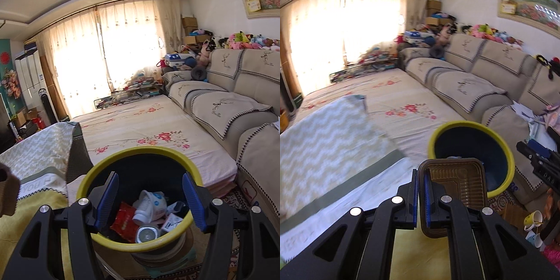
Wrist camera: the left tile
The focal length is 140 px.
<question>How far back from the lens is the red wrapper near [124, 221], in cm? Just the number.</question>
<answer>30</answer>
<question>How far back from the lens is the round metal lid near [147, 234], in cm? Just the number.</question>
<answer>24</answer>
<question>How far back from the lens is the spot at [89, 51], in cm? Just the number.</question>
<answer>215</answer>
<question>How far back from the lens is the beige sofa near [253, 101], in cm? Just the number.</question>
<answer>83</answer>
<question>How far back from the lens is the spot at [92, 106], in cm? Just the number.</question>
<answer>271</answer>
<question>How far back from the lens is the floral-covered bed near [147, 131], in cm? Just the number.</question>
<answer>138</answer>
